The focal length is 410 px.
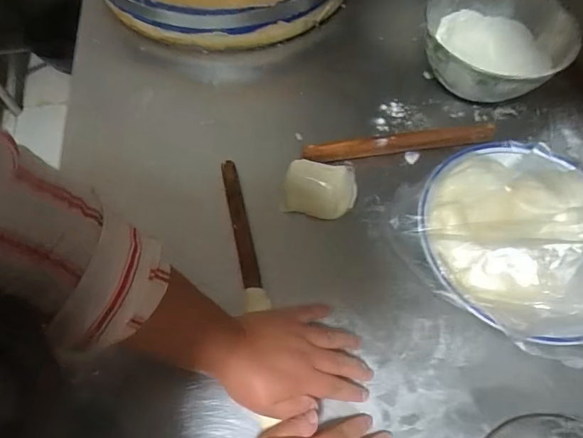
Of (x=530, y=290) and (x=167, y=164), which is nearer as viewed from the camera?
(x=530, y=290)

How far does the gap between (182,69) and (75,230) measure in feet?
1.593

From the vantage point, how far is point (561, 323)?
37.2 cm

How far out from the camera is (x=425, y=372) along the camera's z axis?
17.49 inches

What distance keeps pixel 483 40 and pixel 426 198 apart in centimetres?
34.3

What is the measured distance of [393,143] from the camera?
560 mm

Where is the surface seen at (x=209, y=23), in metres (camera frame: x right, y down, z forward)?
(-0.122, -0.291, 0.614)

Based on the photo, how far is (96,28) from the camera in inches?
27.08

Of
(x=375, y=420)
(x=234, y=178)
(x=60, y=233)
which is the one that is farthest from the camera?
(x=234, y=178)

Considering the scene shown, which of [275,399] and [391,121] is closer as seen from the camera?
[275,399]

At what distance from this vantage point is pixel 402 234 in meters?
0.428

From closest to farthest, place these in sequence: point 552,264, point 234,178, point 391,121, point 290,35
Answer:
point 552,264
point 234,178
point 391,121
point 290,35

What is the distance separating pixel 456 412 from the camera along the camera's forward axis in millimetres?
426

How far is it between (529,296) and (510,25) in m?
0.433

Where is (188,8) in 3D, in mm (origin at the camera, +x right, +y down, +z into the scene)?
(-149, -306, 601)

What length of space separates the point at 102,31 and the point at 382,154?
51.0 centimetres

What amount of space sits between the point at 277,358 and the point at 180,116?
427 millimetres

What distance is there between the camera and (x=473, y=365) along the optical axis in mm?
447

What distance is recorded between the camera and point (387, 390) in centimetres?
43.6

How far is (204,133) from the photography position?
2.093 feet

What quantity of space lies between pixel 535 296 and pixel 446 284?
7.4 centimetres

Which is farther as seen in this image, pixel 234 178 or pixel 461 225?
pixel 234 178

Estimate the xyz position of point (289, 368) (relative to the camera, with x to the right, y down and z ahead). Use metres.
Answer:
(-0.002, 0.141, 0.390)
